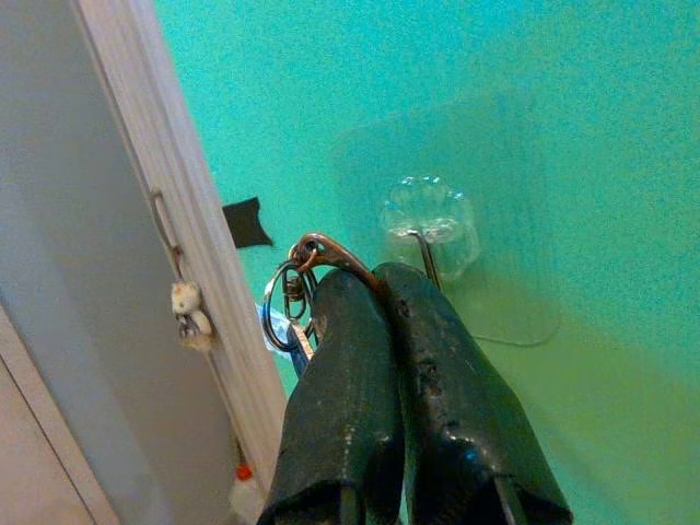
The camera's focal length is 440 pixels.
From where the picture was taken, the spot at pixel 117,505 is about 731 millimeters away.
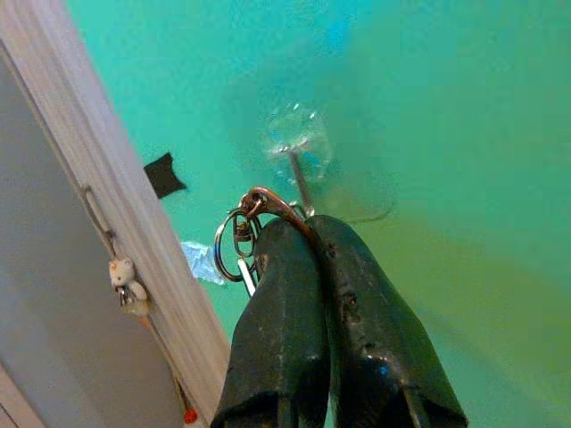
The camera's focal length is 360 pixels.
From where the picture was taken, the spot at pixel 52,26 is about 419 millimeters away.
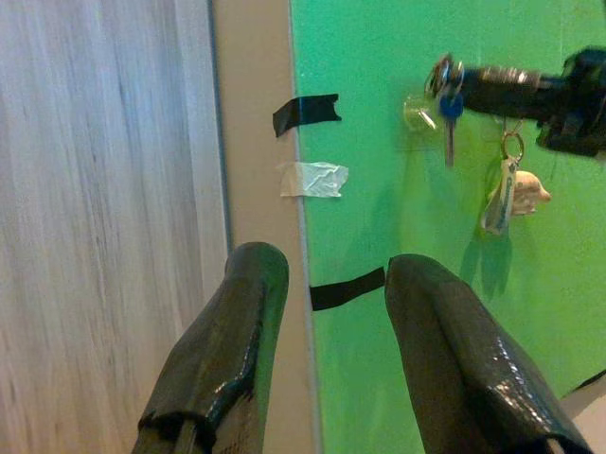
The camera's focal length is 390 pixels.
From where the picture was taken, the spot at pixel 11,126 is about 281 millimeters away.
